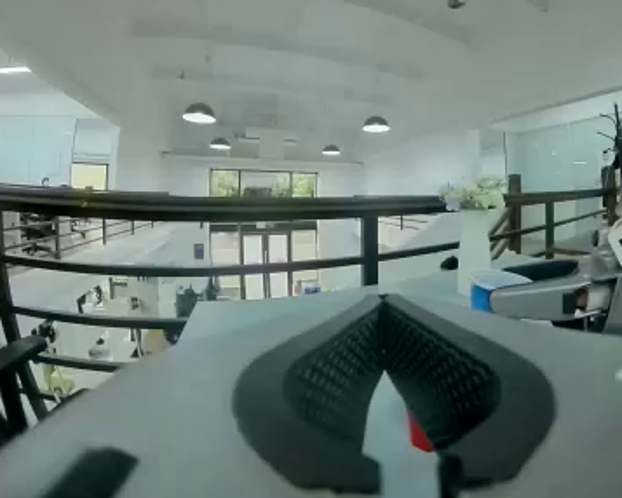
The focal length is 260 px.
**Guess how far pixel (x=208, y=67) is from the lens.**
4.18 metres

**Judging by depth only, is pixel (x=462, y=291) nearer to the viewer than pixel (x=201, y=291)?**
yep

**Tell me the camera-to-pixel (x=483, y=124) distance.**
3.18 metres

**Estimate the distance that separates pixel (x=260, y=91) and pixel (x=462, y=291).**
5.48 metres

